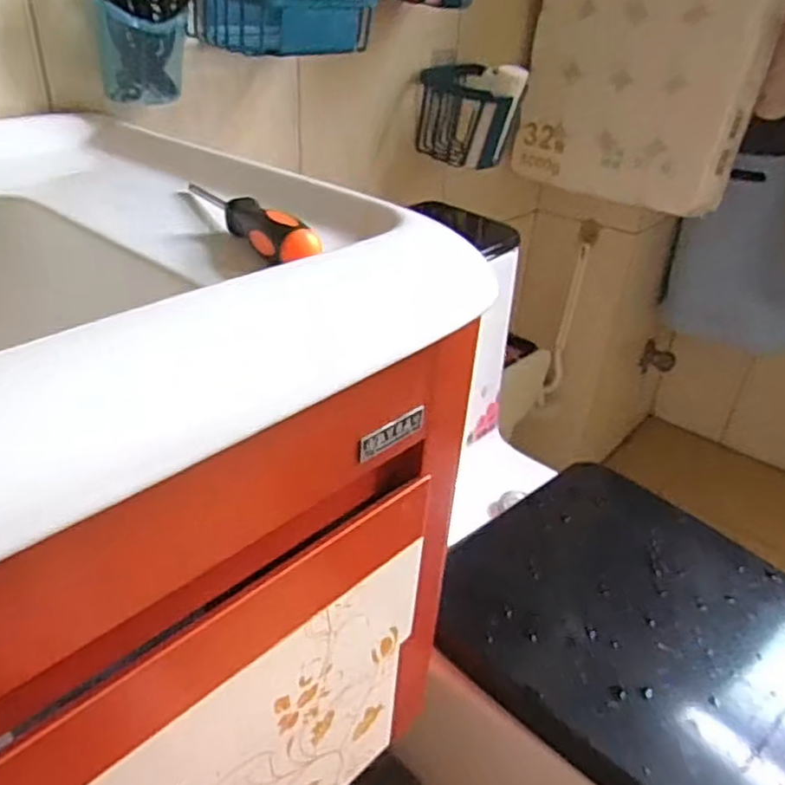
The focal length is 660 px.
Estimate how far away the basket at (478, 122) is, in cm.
93.8
